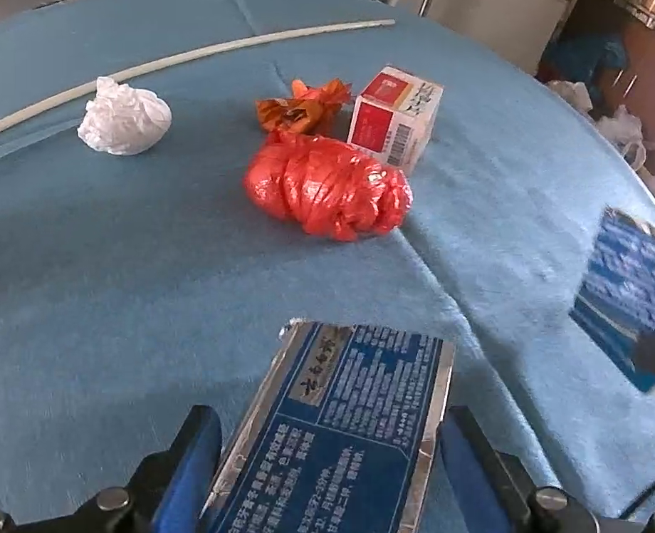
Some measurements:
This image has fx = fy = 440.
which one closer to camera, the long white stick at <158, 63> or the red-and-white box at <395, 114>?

red-and-white box

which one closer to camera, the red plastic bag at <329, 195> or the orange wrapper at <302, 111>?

red plastic bag

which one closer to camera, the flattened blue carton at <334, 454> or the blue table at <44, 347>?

flattened blue carton

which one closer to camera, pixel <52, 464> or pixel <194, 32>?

pixel <52, 464>

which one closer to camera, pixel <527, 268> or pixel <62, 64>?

pixel <527, 268>

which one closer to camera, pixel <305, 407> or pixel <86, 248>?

pixel <305, 407>

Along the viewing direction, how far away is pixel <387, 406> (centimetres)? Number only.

11.4

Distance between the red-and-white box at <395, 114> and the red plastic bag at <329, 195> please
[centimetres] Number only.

8.5

